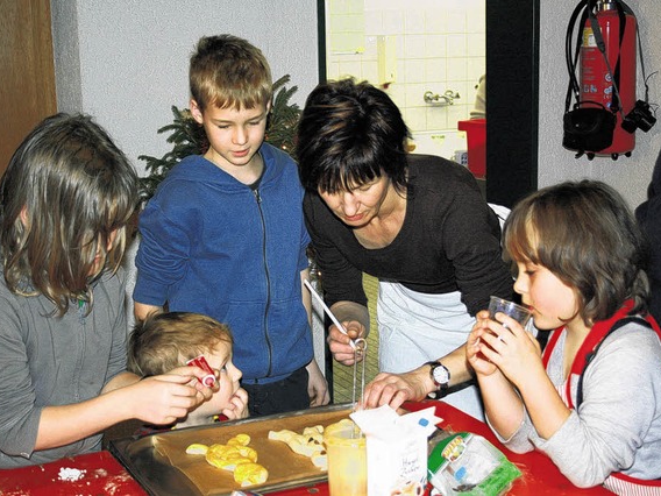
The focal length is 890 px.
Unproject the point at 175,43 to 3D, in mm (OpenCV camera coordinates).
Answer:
(-664, -873, 3806)

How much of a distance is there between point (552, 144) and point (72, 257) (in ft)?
8.79

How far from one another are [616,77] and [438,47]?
4010 millimetres

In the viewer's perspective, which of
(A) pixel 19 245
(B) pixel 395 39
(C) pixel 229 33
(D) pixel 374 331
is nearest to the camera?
(A) pixel 19 245

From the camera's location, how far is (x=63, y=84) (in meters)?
4.13

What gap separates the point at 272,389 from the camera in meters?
2.73

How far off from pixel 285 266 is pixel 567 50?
186 centimetres

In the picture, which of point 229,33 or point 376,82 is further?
point 376,82

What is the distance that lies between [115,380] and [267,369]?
2.06 ft

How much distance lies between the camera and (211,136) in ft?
8.29

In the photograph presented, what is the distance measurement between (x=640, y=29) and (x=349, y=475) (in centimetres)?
281

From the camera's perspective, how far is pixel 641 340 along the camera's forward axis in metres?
1.81

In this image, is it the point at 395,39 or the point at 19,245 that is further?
the point at 395,39

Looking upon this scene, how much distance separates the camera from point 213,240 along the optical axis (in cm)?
258

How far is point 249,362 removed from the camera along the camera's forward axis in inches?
105

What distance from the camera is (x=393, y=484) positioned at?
1524 millimetres

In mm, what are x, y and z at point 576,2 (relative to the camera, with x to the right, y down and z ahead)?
(1080, -1075, 3885)

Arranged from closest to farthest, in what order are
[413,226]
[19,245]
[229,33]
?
[19,245]
[413,226]
[229,33]

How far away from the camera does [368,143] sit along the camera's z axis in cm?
204

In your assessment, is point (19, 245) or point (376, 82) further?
point (376, 82)

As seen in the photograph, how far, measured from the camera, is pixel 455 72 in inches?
299

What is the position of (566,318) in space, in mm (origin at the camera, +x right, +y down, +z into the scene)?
(504, 151, 1894)

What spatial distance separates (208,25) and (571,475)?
109 inches
